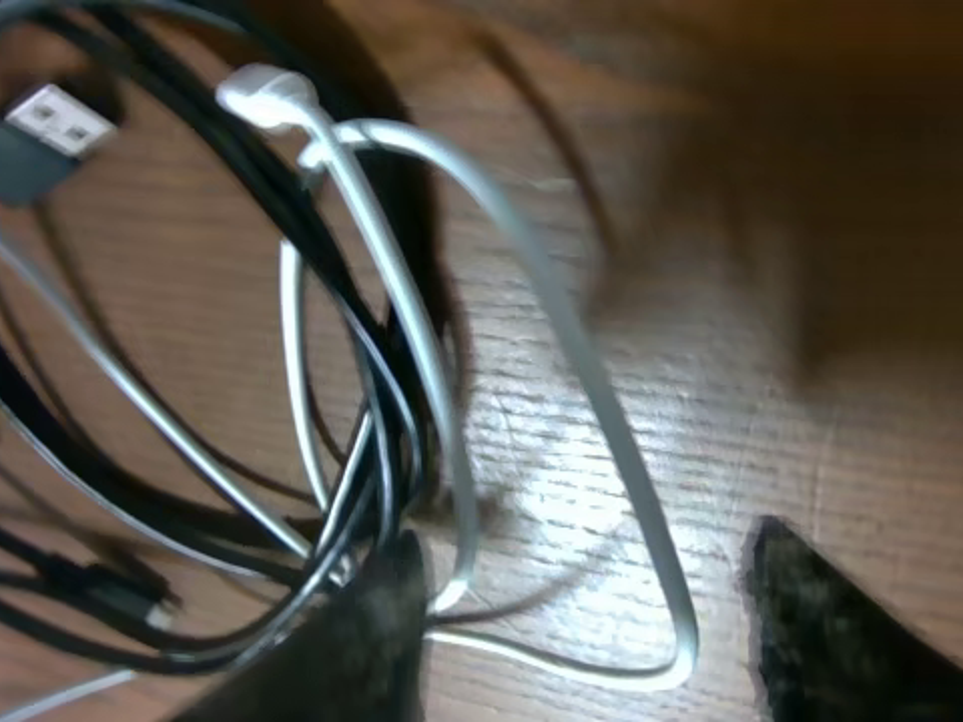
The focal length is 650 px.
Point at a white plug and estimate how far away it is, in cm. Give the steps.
Pixel: (265, 93)
Endpoints: (258, 128), (273, 67)
Size in pixels = √((273 − 258)² + (128 − 67)²) = 63 px
Physical size ≈ 1.1 cm
Depth = focal length × physical size / size in pixels = 650 × 1.1 / 63 = 11.3 cm
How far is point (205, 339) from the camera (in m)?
0.142
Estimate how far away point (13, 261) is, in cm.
14.7
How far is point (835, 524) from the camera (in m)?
0.123
